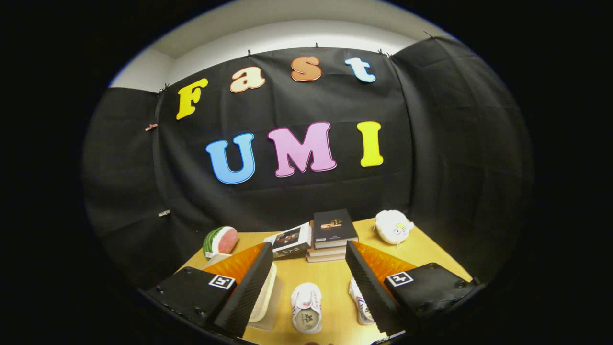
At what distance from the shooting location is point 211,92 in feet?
2.503

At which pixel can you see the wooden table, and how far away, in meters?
[330, 280], 0.433 meters

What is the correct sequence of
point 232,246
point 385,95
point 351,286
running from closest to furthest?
1. point 351,286
2. point 232,246
3. point 385,95

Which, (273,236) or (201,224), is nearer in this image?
(273,236)

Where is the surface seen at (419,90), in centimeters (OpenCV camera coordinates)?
(70.4, -65.2, 66.3)

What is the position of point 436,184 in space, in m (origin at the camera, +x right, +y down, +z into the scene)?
(0.808, 0.045, 0.775)

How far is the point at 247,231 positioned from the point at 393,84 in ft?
5.034

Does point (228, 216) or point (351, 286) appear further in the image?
point (228, 216)

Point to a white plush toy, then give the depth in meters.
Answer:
(393,226), 0.549 meters

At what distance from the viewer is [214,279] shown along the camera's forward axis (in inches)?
2.44

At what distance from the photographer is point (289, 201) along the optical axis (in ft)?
3.065

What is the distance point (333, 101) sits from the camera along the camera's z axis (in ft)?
2.675

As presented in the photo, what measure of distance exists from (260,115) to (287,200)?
1.983 ft

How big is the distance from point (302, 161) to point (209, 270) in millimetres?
836

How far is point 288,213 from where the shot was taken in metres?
0.947

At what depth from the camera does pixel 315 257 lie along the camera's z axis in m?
0.537

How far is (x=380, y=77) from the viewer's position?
77.3 cm

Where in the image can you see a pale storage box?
(265,292)

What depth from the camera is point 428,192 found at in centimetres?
83.7

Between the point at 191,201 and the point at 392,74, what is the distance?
1.786 meters

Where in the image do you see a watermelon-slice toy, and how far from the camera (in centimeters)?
(220,240), 60.7 centimeters
